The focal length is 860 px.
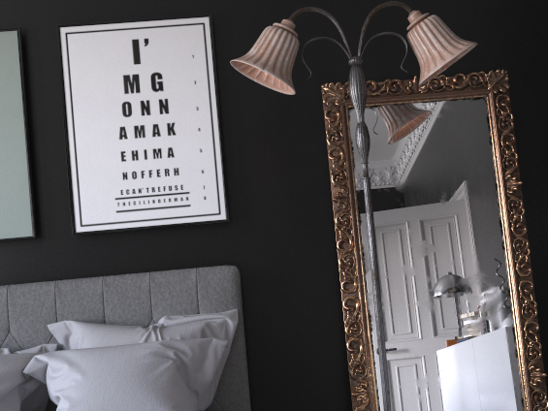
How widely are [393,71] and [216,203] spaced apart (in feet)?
3.79

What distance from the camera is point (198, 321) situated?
13.9 ft

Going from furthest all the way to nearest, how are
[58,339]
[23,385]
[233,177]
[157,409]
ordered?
[233,177]
[58,339]
[23,385]
[157,409]

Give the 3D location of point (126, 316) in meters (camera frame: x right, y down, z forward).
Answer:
(-0.72, 0.54, 4.26)

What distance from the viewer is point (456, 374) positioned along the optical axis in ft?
14.0

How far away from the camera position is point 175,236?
4461 millimetres

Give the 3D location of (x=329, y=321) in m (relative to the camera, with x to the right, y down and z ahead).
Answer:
(0.29, 0.60, 4.43)

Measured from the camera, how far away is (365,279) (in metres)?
4.33

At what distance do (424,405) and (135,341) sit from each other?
4.76 ft

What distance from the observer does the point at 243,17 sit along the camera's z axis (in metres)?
4.53

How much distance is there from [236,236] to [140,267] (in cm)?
51

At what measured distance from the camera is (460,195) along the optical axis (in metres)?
4.39

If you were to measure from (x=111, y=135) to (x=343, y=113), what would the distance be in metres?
1.19

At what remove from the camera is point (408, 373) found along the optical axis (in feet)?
14.0

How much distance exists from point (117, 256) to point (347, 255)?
117 cm

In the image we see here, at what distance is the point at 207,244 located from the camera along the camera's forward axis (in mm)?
4455

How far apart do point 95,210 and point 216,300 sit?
0.77 m

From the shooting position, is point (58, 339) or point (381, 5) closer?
point (381, 5)

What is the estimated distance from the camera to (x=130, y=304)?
4.27m

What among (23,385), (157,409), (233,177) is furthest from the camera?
(233,177)

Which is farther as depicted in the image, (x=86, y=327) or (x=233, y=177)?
(x=233, y=177)

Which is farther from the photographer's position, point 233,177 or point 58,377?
point 233,177

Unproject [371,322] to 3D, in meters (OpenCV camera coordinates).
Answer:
(0.49, 0.59, 4.30)
